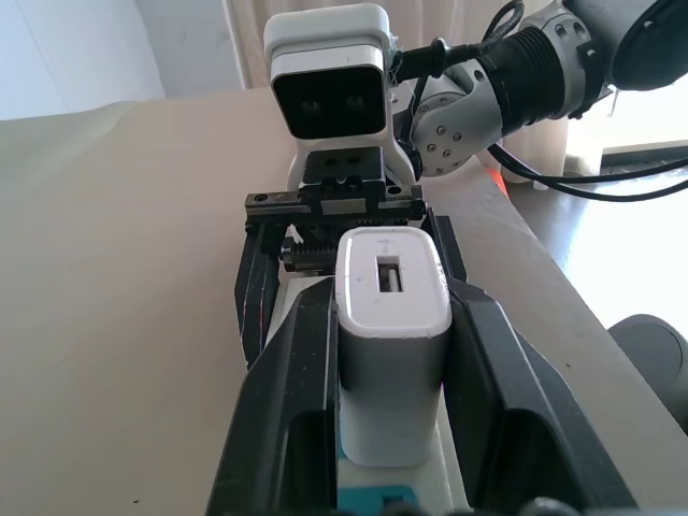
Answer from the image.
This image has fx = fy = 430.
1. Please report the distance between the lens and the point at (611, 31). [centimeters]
23.0 centimeters
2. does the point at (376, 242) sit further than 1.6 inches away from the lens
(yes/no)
yes
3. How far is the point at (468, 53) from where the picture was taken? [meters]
0.173 meters
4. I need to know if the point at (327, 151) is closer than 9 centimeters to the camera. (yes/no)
no
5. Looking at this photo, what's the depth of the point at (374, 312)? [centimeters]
8.0 centimeters
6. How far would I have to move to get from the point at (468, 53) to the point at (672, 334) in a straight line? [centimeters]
26.1 centimeters
